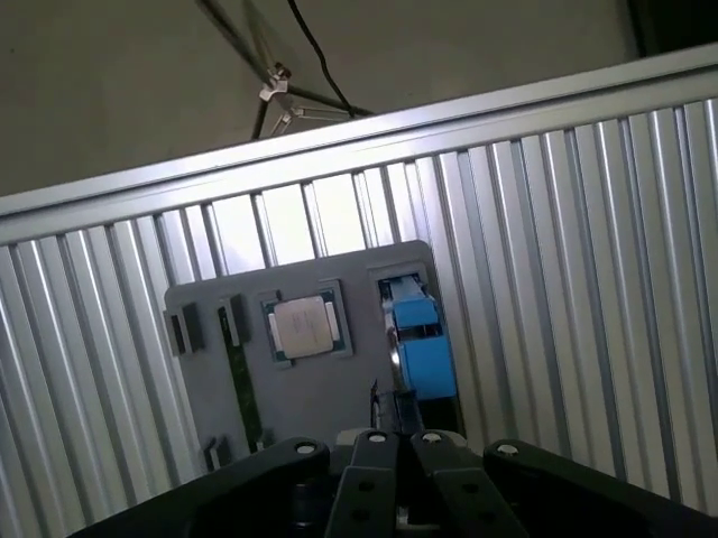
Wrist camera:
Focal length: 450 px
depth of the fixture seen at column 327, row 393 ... 341 mm.
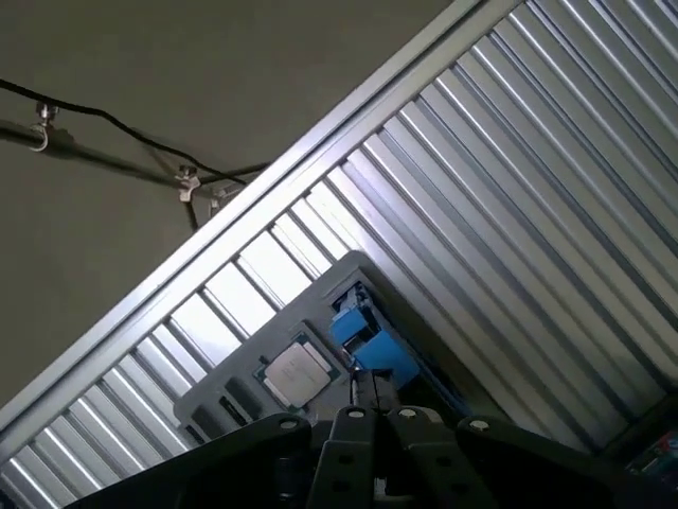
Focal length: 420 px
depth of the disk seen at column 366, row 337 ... 200 mm.
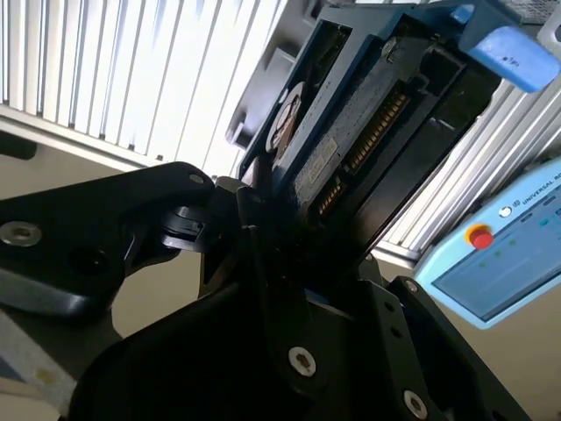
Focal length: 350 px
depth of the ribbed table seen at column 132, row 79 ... 434 mm.
